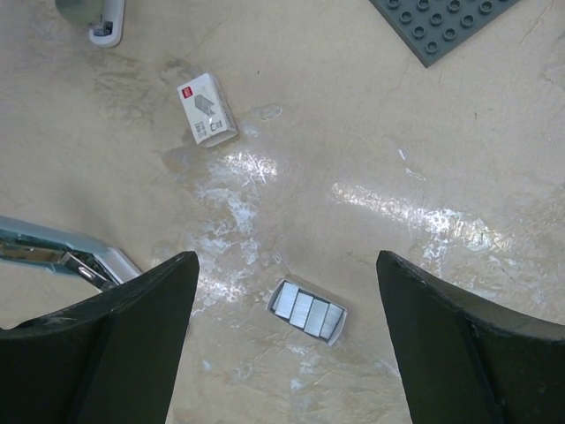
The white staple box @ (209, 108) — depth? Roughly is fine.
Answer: about 0.29 m
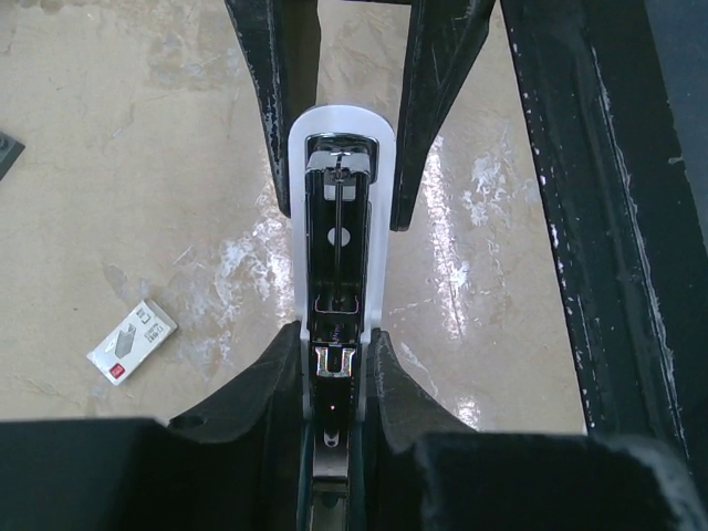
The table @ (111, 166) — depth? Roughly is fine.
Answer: about 0.33 m
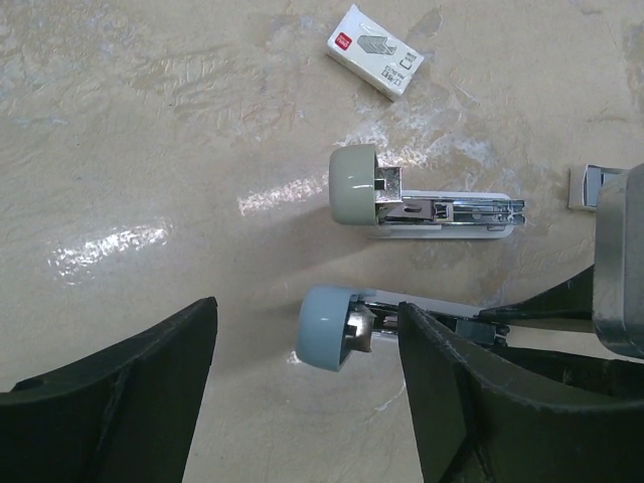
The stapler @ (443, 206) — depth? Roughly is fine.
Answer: about 0.23 m
